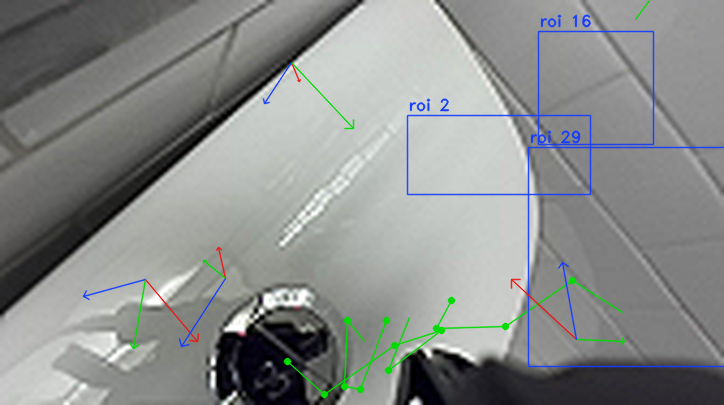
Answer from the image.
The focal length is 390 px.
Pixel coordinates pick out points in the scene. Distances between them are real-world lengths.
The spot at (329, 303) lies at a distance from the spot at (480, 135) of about 6 inches.
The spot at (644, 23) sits 9 inches from the camera.
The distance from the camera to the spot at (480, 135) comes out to 10 inches.
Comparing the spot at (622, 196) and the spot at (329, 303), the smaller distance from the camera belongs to the spot at (329, 303).
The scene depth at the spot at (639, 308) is 15 inches.
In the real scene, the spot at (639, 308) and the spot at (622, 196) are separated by 6 inches, point to point.
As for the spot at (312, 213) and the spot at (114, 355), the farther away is the spot at (312, 213).
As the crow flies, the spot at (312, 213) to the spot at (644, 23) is 9 inches.
